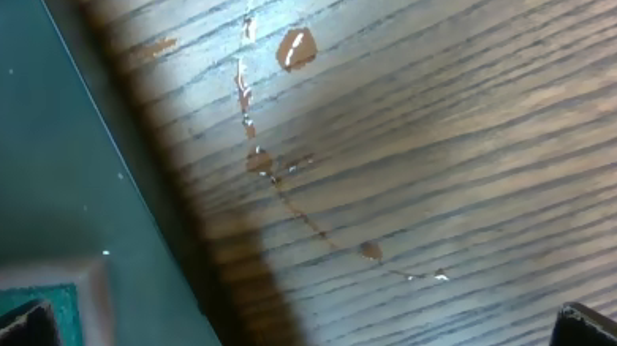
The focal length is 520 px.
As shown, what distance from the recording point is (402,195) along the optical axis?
18.9cm

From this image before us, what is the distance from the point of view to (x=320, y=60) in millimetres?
178

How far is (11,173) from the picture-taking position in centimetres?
18.7

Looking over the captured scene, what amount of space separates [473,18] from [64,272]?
173 millimetres

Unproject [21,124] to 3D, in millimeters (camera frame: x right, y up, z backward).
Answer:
(-104, 18, -182)

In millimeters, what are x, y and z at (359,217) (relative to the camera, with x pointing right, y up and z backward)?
(19, -16, -191)

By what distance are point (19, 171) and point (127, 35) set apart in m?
0.064

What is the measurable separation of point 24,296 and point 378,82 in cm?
14.2

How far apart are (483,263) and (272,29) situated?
0.115 meters

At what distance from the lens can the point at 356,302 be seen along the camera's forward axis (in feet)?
0.651

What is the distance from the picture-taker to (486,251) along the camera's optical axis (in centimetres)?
19.3

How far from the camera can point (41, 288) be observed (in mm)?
180

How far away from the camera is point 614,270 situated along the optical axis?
0.636ft

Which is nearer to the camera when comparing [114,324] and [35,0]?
[35,0]

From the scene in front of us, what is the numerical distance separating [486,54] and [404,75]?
0.029 m

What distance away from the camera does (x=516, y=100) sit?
7.08 inches

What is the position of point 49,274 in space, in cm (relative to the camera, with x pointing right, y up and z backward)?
(-9.5, -3.7, -18.9)

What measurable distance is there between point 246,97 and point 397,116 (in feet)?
0.178

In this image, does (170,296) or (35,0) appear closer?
(35,0)

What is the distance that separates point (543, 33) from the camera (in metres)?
0.175
